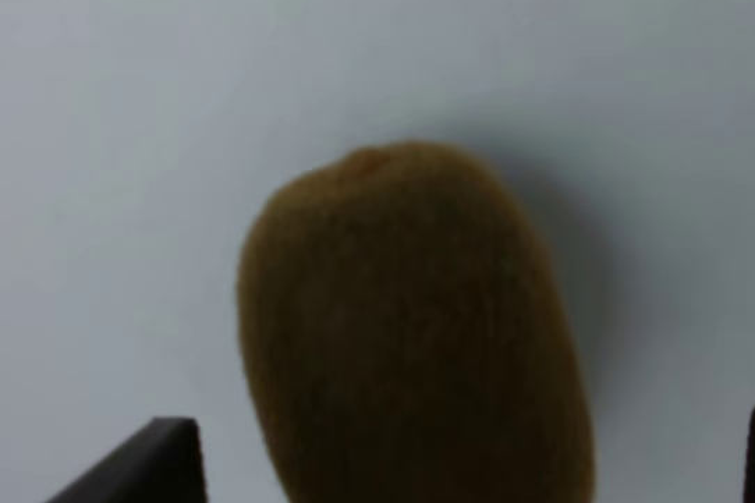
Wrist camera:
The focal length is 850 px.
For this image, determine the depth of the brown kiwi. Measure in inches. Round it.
5
